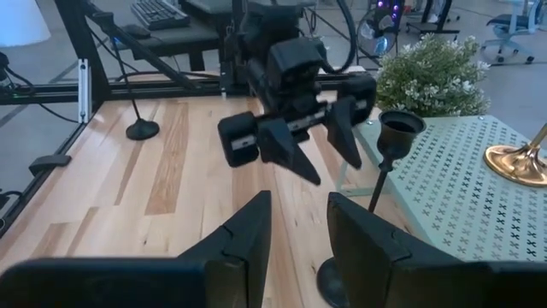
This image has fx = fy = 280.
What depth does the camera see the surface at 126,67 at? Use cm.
82.8 cm
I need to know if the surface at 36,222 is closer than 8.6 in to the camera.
nope
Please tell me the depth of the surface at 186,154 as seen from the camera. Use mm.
528 mm
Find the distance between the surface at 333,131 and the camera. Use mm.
292 mm
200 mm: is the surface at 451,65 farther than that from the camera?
yep
